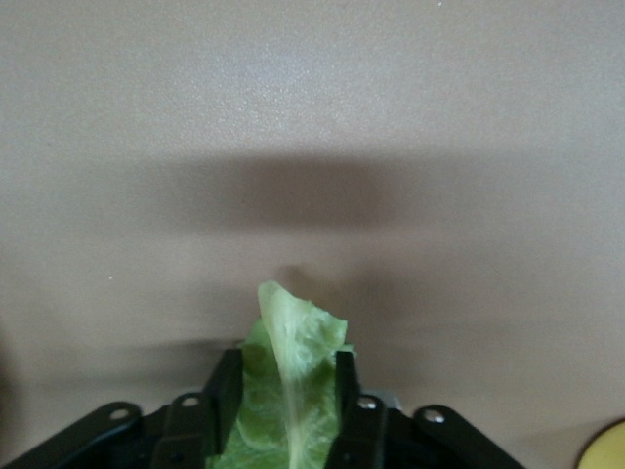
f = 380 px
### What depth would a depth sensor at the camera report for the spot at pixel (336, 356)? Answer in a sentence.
From the lens, the spot at pixel (336, 356) is about 6.0 in away.

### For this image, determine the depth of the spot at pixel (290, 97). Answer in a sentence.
From where the picture was taken, the spot at pixel (290, 97) is about 5.5 in away.

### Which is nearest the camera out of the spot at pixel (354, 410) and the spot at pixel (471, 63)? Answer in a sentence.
Of the spot at pixel (354, 410) and the spot at pixel (471, 63), the shallower in depth is the spot at pixel (354, 410).

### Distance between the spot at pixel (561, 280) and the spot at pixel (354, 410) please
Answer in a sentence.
A string stretched from the spot at pixel (561, 280) to the spot at pixel (354, 410) would measure 4.2 in.

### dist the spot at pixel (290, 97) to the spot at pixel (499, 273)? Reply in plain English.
Straight-line distance, the spot at pixel (290, 97) to the spot at pixel (499, 273): 4.3 in.

